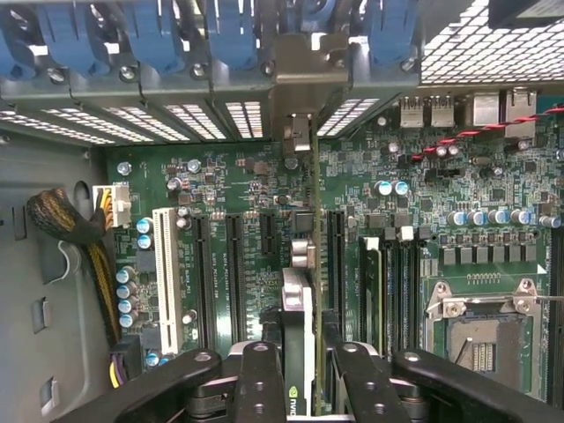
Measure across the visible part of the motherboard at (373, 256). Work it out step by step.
Real span ≈ 27.5 cm
Endpoints: (116, 255), (551, 257)
Span in the image = √((551 − 116)² + (257 − 255)²) = 435 px
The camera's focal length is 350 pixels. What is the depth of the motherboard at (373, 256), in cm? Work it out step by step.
Distance = focal length × real span ÷ span in the image = 350 × 27.5 ÷ 435 = 22.1 cm
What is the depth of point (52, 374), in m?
0.161
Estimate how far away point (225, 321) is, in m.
0.216
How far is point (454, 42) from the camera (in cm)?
12.4
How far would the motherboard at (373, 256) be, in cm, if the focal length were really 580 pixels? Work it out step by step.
Distance = focal length × real span ÷ span in the image = 580 × 27.5 ÷ 435 = 36.7 cm
